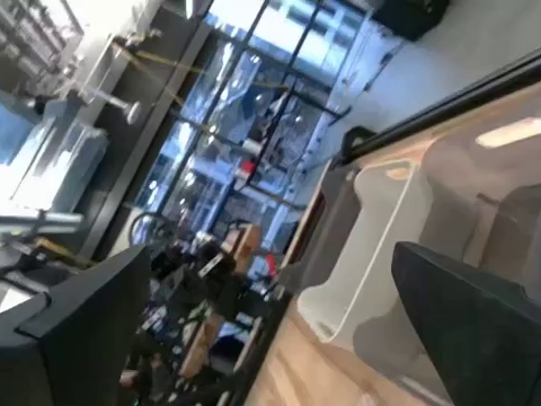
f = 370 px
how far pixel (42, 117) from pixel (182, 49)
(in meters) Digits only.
1.433
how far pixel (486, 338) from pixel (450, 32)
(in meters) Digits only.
3.415
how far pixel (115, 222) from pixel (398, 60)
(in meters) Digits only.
3.218
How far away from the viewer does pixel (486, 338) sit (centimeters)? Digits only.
7.9
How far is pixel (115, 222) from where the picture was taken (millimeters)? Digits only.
3443
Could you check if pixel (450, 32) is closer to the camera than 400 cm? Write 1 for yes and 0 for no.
1
